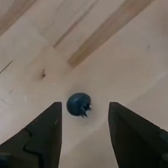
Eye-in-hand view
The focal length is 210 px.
need width of the tiny dark blue berry near (79, 104) For the tiny dark blue berry near (79, 104), the width is 0.015 metres.
